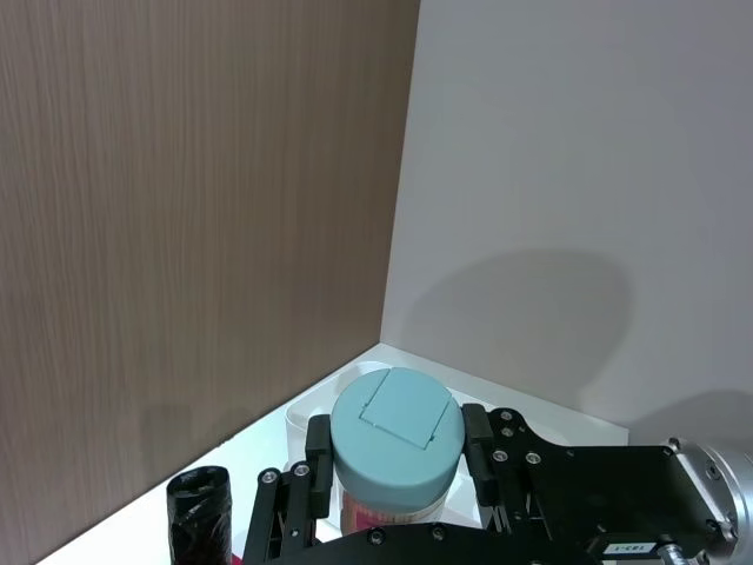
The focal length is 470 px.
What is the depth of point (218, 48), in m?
0.474
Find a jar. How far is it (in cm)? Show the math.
Location: (398, 432)
Endpoints: (334, 454), (463, 440)
Size in pixels = sqrt((463 - 334)^2 + (454 - 440)^2) = 130 px
Real size: about 4.6 cm
Depth = focal length * real size / size in pixels = 470 * 4.6 / 130 = 16.6 cm
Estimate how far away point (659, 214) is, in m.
0.671
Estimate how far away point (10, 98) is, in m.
0.337
